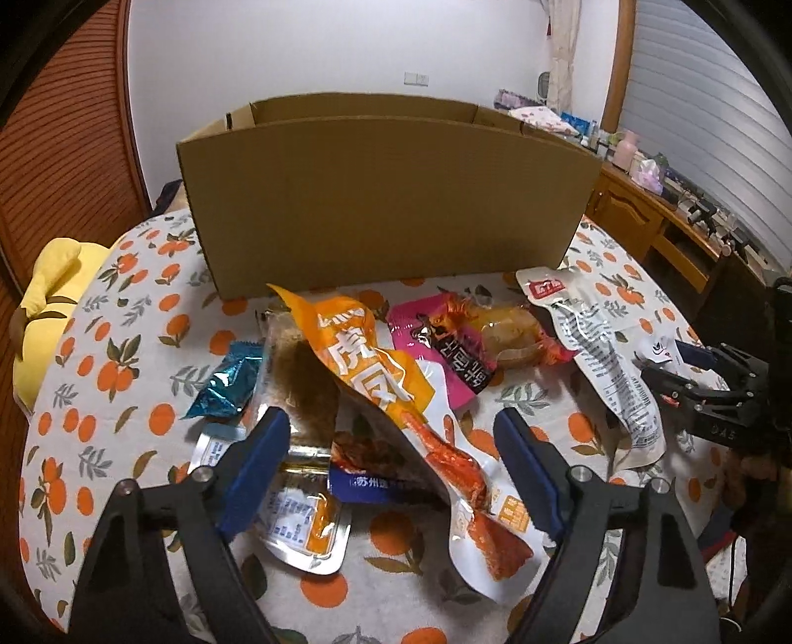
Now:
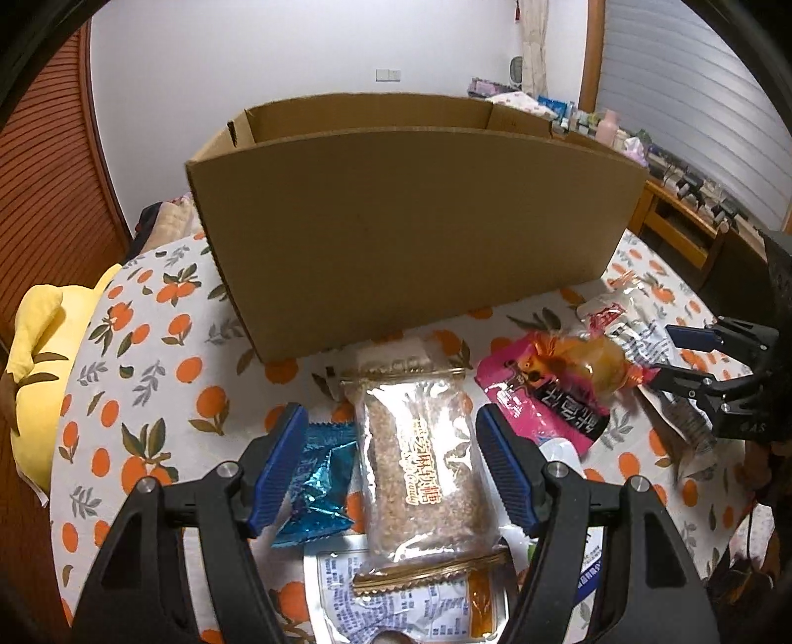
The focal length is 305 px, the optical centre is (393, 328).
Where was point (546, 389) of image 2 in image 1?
[445, 341]
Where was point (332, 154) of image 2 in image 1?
[267, 139]
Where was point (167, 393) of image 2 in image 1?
[148, 318]
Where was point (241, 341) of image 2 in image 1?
[212, 284]
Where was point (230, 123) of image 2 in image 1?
[229, 114]
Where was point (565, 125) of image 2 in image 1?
[583, 141]
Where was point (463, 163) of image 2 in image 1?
[370, 143]
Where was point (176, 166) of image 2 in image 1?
hidden
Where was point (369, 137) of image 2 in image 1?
[292, 126]
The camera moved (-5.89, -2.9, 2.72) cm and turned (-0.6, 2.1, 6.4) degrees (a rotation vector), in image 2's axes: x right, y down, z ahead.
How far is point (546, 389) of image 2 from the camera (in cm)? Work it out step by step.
Same point in image 1: (445, 341)
Lens distortion: too large to triangulate
Estimated depth ≈ 15.1 cm
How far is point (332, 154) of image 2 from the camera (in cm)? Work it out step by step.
Same point in image 1: (267, 139)
Lens distortion: too large to triangulate
Estimated depth ≈ 9.5 cm
